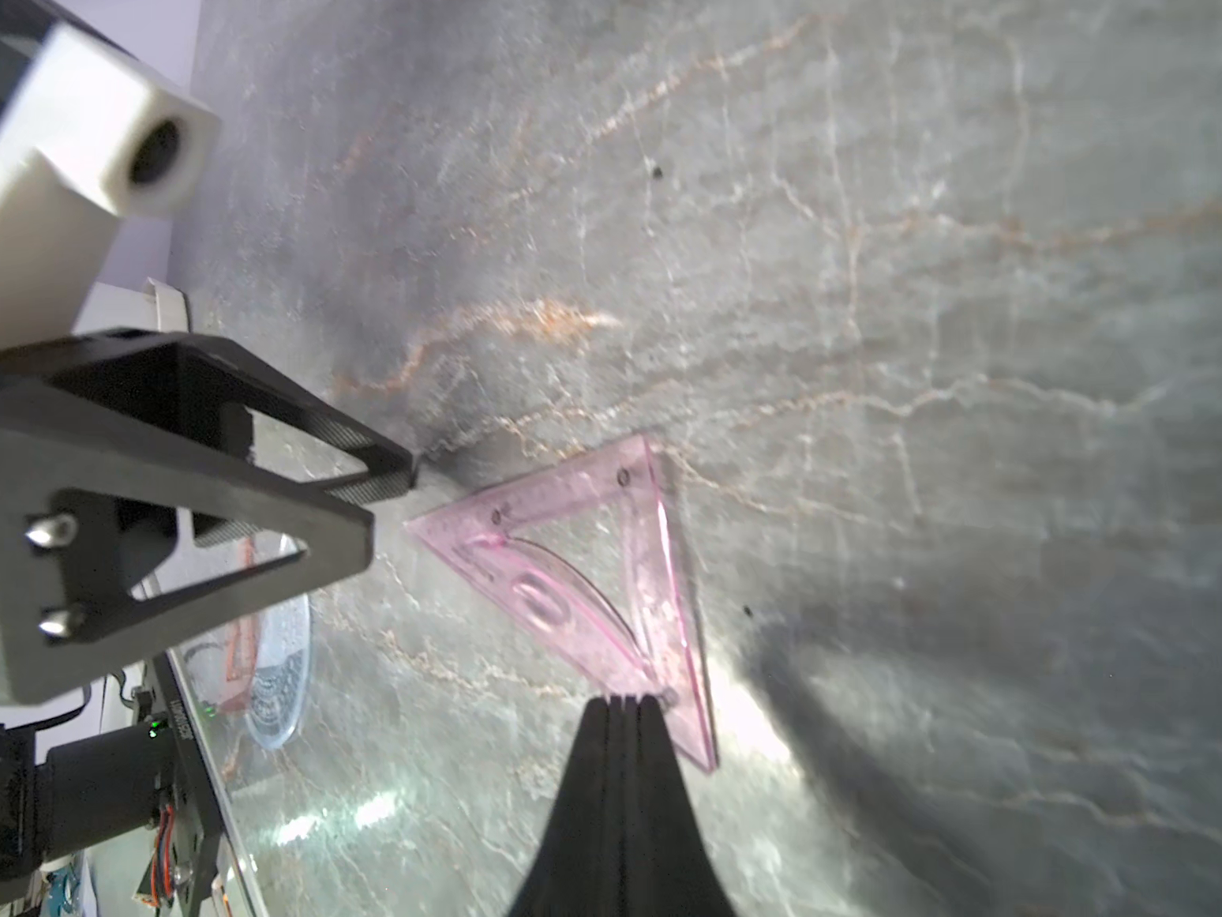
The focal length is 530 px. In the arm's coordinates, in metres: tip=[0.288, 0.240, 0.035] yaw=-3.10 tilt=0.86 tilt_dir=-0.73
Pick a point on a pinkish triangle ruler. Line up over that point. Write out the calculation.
Pinkish triangle ruler: at (644, 655)
Going straight down, the gripper lands at: (698, 688)
Error right in the picture ~ -0.015 m
Error up in the picture ~ 0.004 m
Picture right, in the arm's axes = (cos(yaw), sin(yaw)) = (cos(-3.10), sin(-3.10)) = (-0.999, -0.042)
Picture up, in the arm's axes = (-sin(yaw), cos(yaw)) = (0.042, -0.999)
Move = error right * picture right + error up * picture up = -0.015 * (-0.999, -0.042) + 0.004 * (0.042, -0.999) = (0.015, -0.003) m
Goal = tip + move = (0.288, 0.240) + (0.015, -0.003) = (0.303, 0.237) m
Length of the move = sqrt(0.015**2 + (-0.003)**2) = 0.015 m
Lined up already (within 0.02 m)? 0.015 < 0.02, so yes
